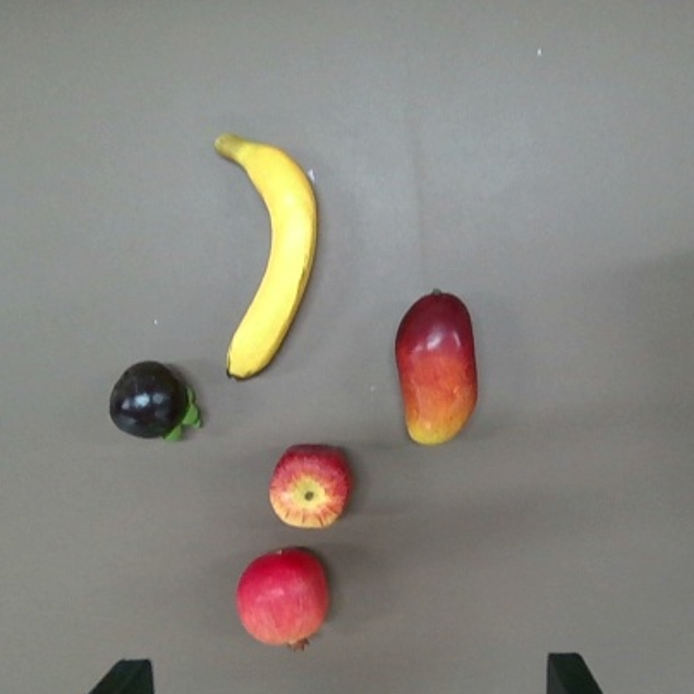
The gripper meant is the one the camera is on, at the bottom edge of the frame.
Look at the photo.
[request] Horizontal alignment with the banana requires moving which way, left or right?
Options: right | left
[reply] left
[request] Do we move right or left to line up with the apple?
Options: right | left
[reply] left
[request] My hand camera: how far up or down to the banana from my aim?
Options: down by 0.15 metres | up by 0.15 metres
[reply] up by 0.15 metres
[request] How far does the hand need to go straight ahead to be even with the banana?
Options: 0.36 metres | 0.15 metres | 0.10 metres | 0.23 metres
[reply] 0.36 metres
